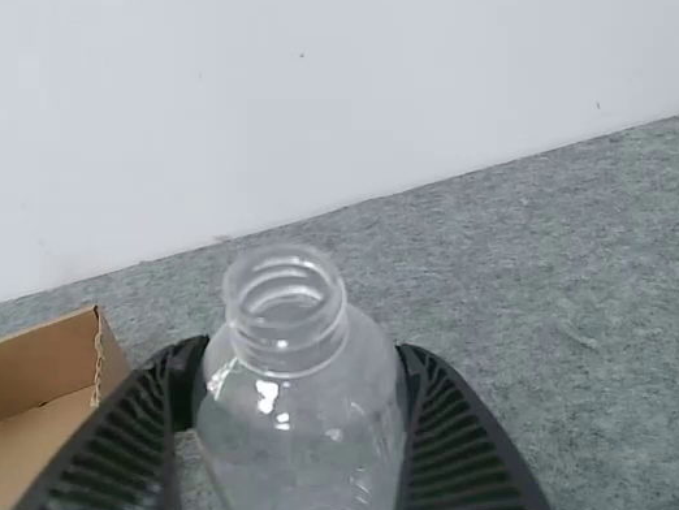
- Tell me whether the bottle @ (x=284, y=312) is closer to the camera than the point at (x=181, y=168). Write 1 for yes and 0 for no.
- 1
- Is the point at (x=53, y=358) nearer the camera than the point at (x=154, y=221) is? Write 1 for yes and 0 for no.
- 1
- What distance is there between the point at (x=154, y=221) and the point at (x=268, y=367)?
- 15.5 inches
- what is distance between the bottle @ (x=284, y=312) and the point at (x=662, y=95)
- 19.7 inches
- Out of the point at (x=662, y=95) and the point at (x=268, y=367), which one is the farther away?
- the point at (x=662, y=95)
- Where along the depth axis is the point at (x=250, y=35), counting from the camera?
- 16.3 inches
